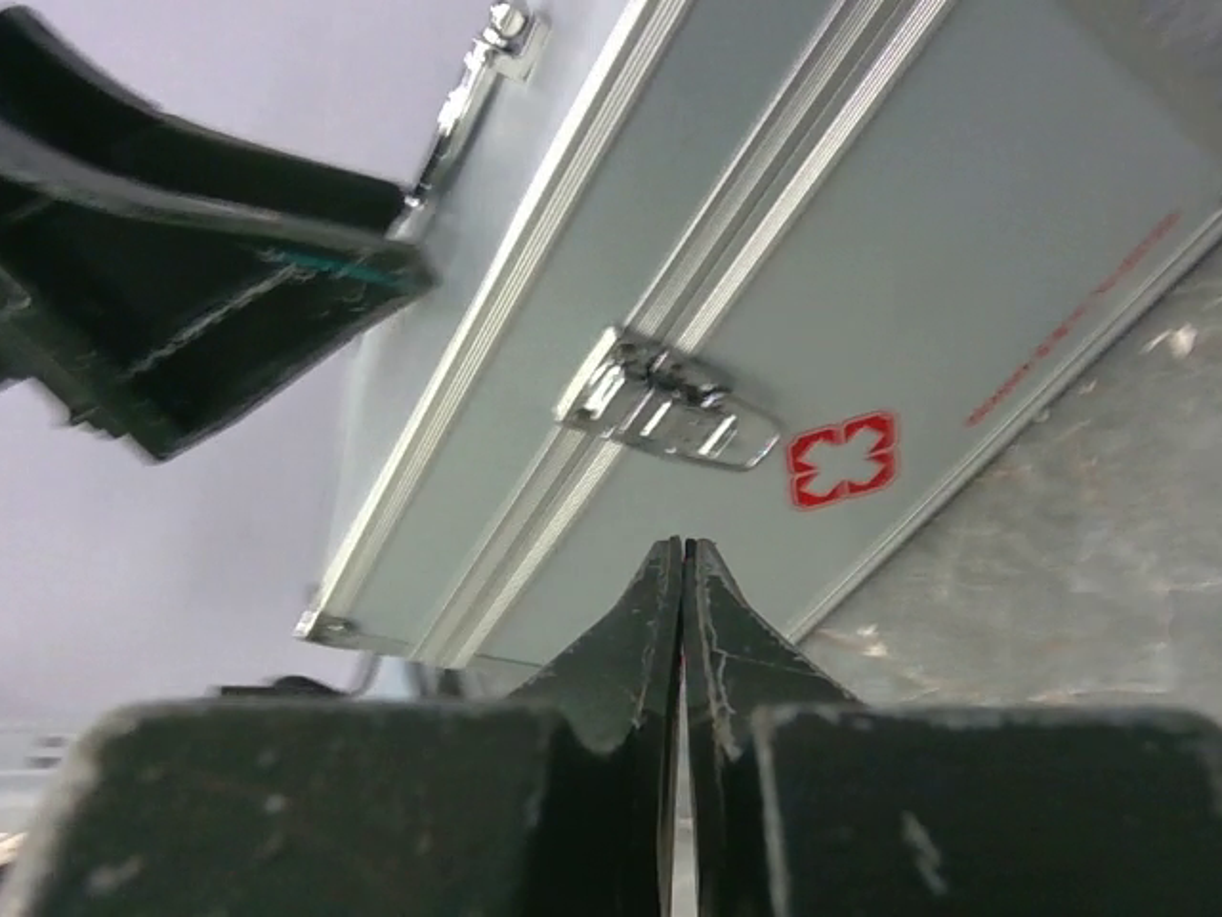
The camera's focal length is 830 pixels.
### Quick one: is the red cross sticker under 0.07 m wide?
Yes.

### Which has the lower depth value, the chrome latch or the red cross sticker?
chrome latch

